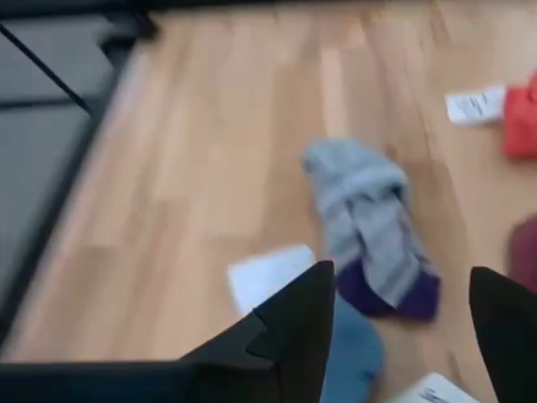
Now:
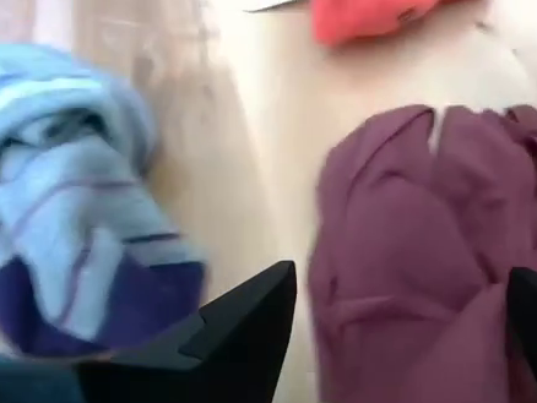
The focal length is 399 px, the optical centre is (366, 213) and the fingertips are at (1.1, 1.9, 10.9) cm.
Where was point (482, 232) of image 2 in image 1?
out of view
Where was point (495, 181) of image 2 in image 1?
out of view
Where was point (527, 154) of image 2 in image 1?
out of view
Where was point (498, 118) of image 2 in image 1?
out of view
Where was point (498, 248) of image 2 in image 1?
out of view
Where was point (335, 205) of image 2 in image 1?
[529, 262]
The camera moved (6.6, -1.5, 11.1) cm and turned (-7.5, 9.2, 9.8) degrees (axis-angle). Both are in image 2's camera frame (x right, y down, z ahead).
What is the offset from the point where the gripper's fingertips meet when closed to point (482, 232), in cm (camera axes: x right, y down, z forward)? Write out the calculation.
In image 1: out of view, so can't triangulate
Depth by eye ≈ 12.7 cm
Right of the camera = (x - centre x) * depth / focal length = (482 - 366) * 12.7 / 399 = 3.7 cm
Down from the camera = (y - centre y) * depth / focal length = (232 - 213) * 12.7 / 399 = 0.6 cm
Offset = (right, down, depth) - fingertips = (3.7, 0.6, 12.7) - (1.1, 1.9, 10.9) = (2.6, -1.3, 1.8) cm
Between the fingers? no
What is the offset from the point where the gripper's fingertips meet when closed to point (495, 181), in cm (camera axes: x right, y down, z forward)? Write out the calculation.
In image 1: out of view, so can't triangulate
Depth by eye ≈ 13.1 cm
Right of the camera = (x - centre x) * depth / focal length = (495 - 366) * 13.1 / 399 = 4.2 cm
Down from the camera = (y - centre y) * depth / focal length = (181 - 213) * 13.1 / 399 = -1.1 cm
Offset = (right, down, depth) - fingertips = (4.2, -1.1, 13.1) - (1.1, 1.9, 10.9) = (3.1, -3.0, 2.2) cm
Between the fingers? no
